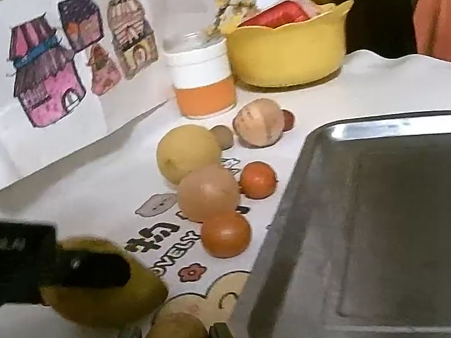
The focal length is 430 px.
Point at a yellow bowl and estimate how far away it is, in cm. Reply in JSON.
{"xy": [296, 53], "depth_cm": 50.7}
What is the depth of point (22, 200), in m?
0.426
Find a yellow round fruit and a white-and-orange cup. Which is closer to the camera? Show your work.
Yellow round fruit: at (190, 147), depth ≈ 35.6 cm
White-and-orange cup: at (200, 66), depth ≈ 50.8 cm
Comparison: 35.6 < 50.8
Closer to the camera: yellow round fruit
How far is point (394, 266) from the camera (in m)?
0.231
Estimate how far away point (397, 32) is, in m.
0.741
